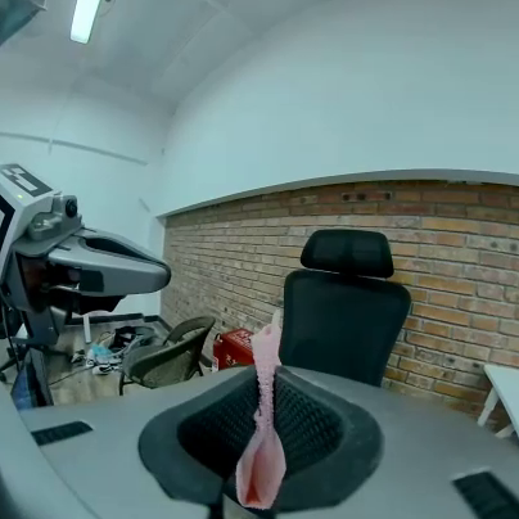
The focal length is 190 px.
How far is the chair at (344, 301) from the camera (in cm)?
91.1
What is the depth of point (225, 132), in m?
1.616
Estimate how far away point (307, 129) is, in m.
1.018
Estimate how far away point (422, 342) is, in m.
0.720
